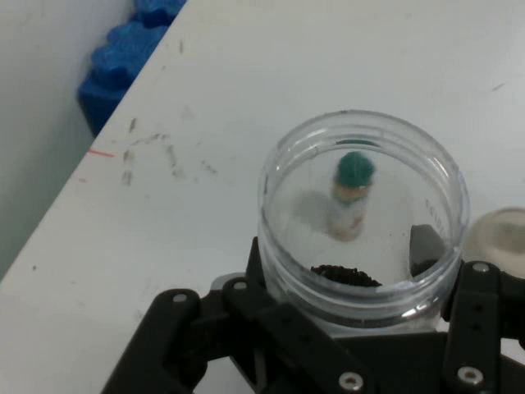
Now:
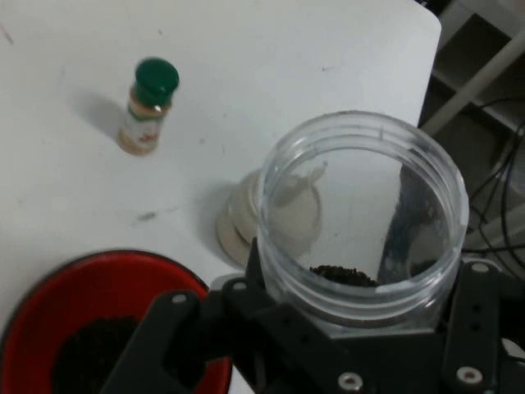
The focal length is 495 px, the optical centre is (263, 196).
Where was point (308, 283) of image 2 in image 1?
moved
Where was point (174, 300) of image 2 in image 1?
on the gripper
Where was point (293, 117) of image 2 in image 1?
[483, 149]
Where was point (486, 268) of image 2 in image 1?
on the gripper
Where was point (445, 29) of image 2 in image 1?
out of view
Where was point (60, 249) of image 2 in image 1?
hidden
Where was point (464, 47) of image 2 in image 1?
out of view
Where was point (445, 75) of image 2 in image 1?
out of view
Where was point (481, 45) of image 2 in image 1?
out of view
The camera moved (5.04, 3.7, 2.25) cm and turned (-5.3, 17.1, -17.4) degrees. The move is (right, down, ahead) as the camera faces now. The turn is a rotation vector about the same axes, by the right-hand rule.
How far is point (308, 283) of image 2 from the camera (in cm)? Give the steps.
In image 1: it moved, so can't triangulate
Estimated depth ≈ 14.3 cm
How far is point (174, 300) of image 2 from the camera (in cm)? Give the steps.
In image 1: it moves with the camera, so can't triangulate
Estimated depth ≈ 13.6 cm
